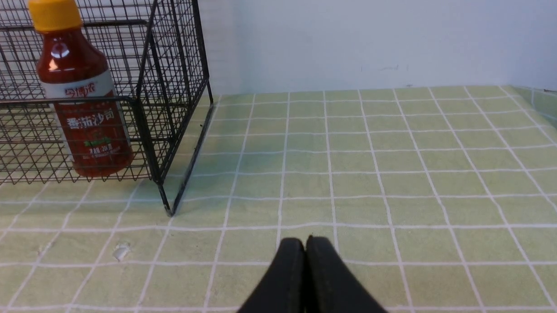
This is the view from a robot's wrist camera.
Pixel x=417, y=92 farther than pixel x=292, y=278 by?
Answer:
50.0 cm farther.
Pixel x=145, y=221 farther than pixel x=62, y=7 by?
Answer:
6.6 cm farther.
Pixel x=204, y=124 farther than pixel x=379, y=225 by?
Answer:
16.3 cm farther.
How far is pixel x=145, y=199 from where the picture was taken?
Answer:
It's 39.8 cm away.
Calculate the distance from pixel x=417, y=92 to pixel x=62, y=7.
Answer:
About 45.8 cm apart.
